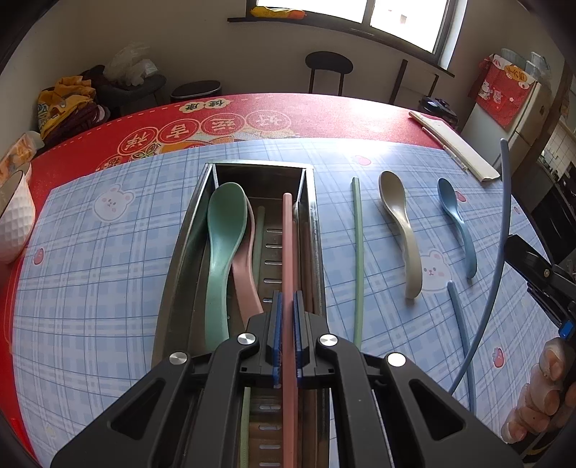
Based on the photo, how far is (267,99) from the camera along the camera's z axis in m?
0.377

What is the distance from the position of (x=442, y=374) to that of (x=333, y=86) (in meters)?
1.281

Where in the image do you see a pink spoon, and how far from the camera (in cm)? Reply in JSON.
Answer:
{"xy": [245, 277], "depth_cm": 14.8}

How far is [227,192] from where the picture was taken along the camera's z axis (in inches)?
7.03

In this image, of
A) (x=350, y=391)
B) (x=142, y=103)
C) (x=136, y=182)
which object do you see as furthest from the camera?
(x=142, y=103)

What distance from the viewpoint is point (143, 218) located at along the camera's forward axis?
0.623 ft

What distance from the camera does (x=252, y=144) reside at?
27.2cm

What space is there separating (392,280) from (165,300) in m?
0.178

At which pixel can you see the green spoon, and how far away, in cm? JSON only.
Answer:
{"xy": [219, 252], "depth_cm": 15.8}

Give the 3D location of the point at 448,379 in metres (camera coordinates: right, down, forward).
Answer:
(0.143, 0.124, 0.127)

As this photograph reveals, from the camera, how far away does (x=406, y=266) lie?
0.173 m

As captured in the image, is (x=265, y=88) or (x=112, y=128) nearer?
(x=112, y=128)

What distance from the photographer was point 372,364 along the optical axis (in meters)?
0.069

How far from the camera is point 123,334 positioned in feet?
0.418

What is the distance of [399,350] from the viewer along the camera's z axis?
0.145 metres

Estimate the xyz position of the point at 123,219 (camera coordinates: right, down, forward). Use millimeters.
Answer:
(-170, -21, 186)

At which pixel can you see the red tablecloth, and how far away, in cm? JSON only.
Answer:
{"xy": [324, 115], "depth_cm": 35.4}

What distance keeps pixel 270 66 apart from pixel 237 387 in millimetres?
1208

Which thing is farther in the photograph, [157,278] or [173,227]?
[173,227]

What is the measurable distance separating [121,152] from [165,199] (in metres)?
0.166

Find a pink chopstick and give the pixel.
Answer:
(287, 245)
